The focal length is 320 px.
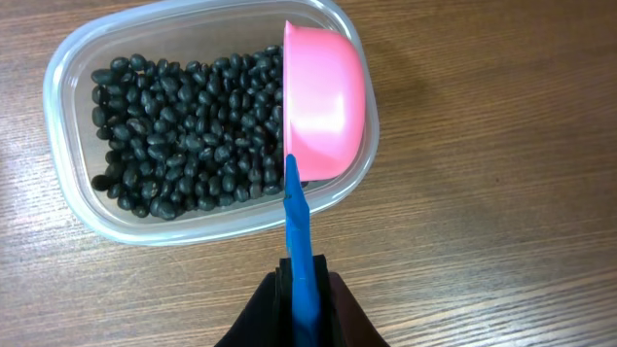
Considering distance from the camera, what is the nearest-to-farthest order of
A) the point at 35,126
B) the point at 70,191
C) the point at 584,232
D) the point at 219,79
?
the point at 70,191, the point at 219,79, the point at 35,126, the point at 584,232

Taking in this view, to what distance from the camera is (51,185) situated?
0.22m

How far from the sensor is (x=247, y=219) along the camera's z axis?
0.16 metres

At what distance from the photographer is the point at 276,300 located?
7.5 centimetres

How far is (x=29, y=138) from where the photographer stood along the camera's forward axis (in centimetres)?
21.8

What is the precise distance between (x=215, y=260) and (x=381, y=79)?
181mm

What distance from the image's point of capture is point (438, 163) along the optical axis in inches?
9.42

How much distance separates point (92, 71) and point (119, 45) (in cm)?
2.0

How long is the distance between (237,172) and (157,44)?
0.272ft

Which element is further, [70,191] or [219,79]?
[219,79]

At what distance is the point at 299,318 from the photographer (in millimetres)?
71

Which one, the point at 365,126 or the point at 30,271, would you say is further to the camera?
the point at 30,271

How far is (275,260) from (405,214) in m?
0.10

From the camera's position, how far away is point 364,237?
233 millimetres

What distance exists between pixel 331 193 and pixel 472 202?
138 mm

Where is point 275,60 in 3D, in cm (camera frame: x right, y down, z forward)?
(-2.0, -7.1, 19.7)

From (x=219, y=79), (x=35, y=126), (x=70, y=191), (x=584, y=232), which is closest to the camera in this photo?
(x=70, y=191)

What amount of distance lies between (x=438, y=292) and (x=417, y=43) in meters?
0.19

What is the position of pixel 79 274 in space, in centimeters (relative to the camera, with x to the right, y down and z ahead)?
(-16.1, 7.1, 21.7)

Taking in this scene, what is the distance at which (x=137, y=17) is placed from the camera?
0.505ft

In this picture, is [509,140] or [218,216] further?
[509,140]

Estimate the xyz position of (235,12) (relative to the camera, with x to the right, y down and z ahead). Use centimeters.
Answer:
(-3.8, -8.4, 16.3)

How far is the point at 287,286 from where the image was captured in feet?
0.26
